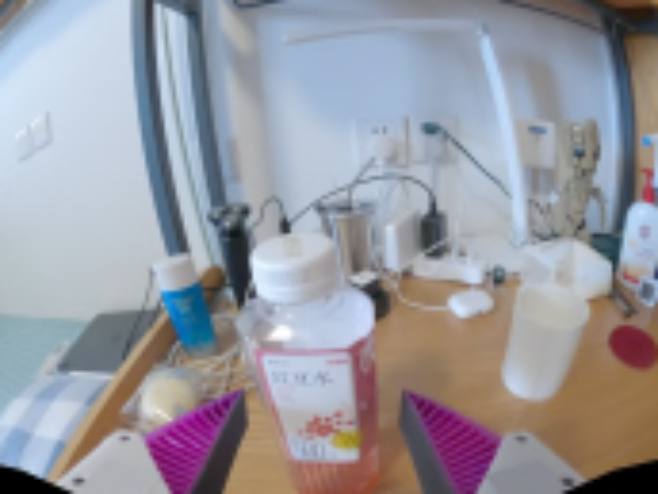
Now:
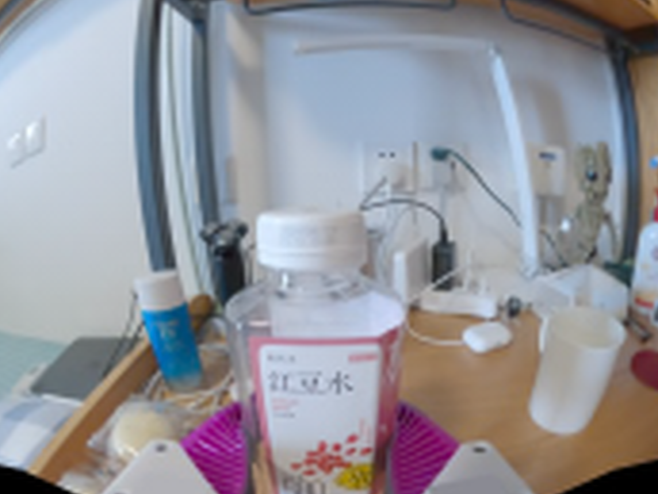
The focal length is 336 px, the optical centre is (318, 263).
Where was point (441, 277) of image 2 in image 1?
[431, 246]
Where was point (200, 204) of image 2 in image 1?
[207, 184]
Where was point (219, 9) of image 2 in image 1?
[211, 1]
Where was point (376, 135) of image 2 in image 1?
[369, 113]
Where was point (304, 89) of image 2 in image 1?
[298, 72]
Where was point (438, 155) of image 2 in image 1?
[429, 129]
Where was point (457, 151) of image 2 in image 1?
[446, 128]
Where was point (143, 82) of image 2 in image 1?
[145, 85]
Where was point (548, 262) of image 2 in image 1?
[538, 231]
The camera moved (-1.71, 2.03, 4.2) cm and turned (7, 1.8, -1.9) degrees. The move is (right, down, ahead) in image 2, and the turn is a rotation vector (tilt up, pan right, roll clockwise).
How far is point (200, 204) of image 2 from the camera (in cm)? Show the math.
Same point in image 1: (207, 184)
Lens distortion: too large to triangulate
Estimated depth ≈ 49.7 cm
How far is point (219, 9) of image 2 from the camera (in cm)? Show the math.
Same point in image 1: (211, 1)
Lens distortion: too large to triangulate
Estimated depth ≈ 44.0 cm
